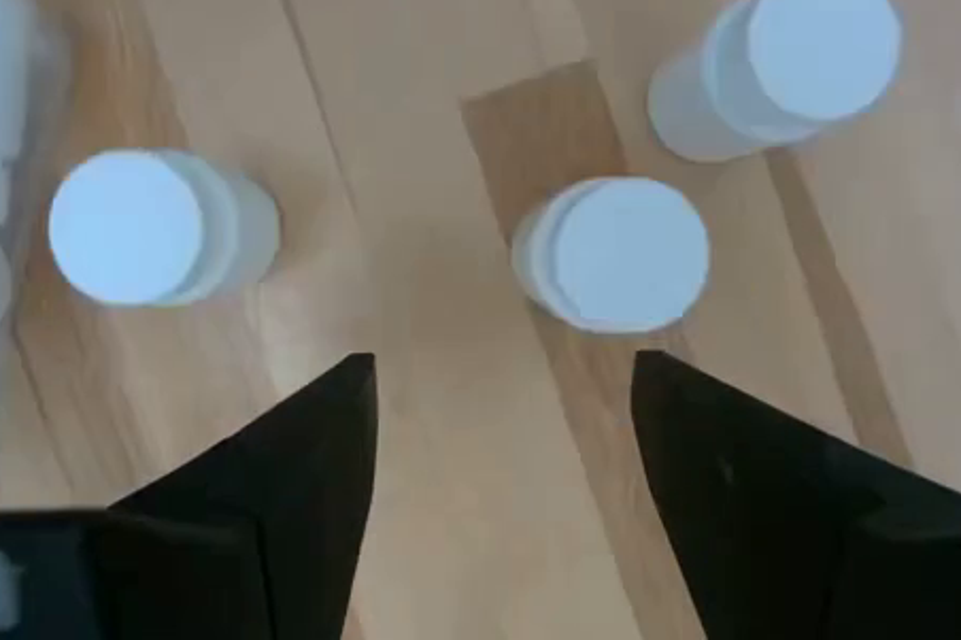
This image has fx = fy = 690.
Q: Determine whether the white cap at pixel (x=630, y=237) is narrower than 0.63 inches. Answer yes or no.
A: no
